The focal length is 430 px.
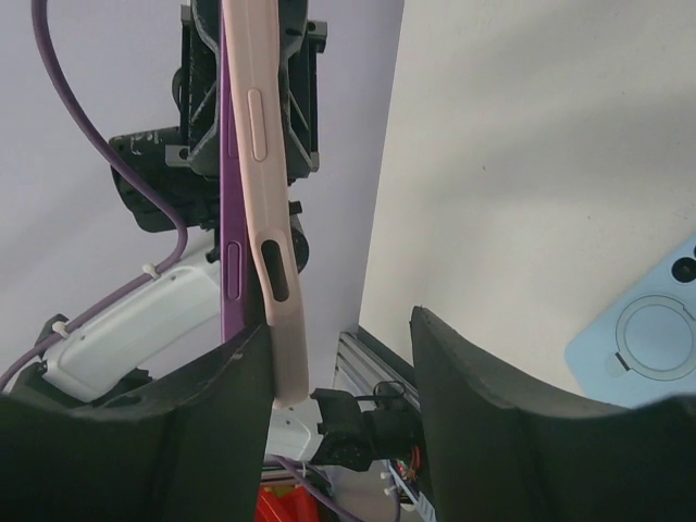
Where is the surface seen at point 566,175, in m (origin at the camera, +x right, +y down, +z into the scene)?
(0.191, -0.081, 0.372)

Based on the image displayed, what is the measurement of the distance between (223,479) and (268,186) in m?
0.07

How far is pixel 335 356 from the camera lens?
2.870 ft

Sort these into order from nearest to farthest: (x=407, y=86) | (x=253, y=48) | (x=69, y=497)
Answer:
1. (x=69, y=497)
2. (x=253, y=48)
3. (x=407, y=86)

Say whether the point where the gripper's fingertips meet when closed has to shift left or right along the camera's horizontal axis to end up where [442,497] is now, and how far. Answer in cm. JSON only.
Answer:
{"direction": "right", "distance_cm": 2.4}

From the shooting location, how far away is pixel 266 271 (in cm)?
11.9

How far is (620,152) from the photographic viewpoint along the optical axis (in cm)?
32.5

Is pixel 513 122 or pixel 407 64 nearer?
pixel 513 122

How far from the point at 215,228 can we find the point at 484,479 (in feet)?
1.02

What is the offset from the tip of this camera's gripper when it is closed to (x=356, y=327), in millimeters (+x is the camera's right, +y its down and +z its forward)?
(15, 108, 728)

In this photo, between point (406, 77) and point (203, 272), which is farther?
point (406, 77)

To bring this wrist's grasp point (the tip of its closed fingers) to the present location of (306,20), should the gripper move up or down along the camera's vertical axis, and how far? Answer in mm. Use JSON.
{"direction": "up", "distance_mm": 144}

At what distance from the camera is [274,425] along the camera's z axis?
0.46m

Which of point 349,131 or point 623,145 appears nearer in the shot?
point 623,145

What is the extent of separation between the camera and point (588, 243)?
1.131 feet

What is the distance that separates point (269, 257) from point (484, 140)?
1.410 feet

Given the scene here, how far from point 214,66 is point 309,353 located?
27.47 inches

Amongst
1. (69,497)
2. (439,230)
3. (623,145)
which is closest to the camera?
(69,497)

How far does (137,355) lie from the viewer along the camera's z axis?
1.152ft

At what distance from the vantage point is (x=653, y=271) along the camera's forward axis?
0.29m

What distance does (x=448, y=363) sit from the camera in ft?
0.31

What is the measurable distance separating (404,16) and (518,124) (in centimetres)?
41.9

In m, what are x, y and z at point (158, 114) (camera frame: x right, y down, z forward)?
(-0.310, -0.247, 0.684)

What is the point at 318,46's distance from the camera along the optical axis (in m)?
0.25

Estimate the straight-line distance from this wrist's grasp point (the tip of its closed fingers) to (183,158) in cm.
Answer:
13.3

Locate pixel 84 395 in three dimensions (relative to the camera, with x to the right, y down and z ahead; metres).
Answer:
(-0.220, 0.106, 0.348)

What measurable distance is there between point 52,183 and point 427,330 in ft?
2.38
